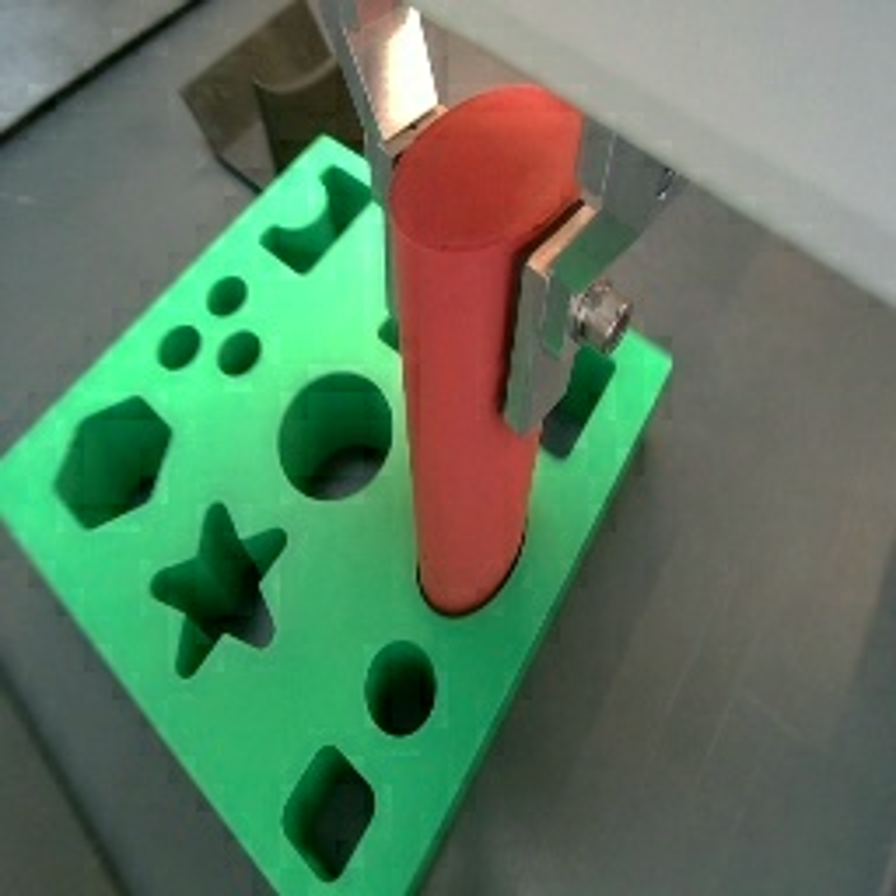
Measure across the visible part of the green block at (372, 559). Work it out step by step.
True size ≈ 23.5 cm
Endpoints: (85, 377), (531, 660)
Size in the image = sqrt((531 - 85)^2 + (660 - 377)^2) = 528 px
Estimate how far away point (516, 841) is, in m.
0.227
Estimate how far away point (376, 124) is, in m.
0.130
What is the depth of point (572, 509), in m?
0.231
